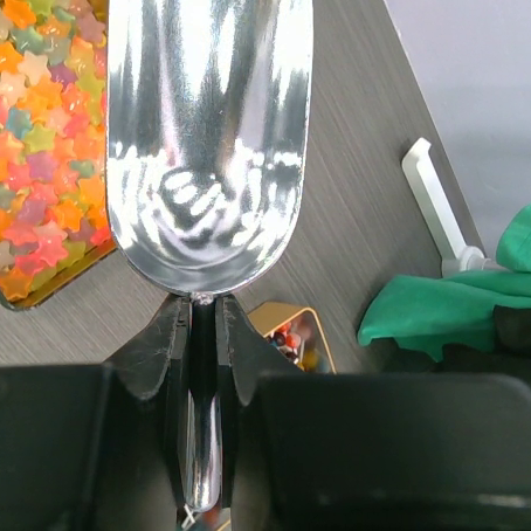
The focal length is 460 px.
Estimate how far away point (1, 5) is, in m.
0.294
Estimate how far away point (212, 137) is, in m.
0.129
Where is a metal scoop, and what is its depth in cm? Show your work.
Position in the image: (209, 46)
Opposite edges: (115, 238), (288, 240)
Size in the image = √((288 - 115)² + (240 - 238)²) = 173 px
Real size ≈ 5.1 cm
Depth = focal length × real size / size in the image = 460 × 5.1 / 173 = 13.6 cm
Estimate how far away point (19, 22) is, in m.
0.298
